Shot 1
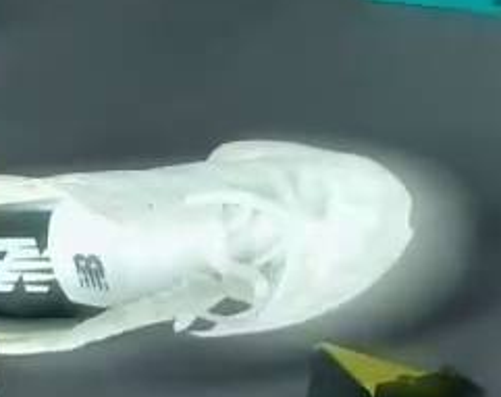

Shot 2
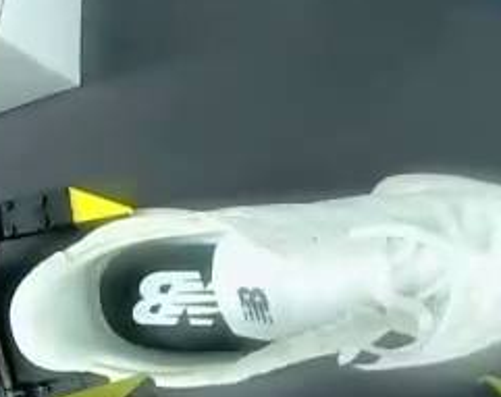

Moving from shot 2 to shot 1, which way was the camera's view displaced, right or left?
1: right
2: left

1

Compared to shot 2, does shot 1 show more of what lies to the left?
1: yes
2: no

2

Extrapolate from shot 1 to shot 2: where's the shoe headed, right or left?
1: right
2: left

1

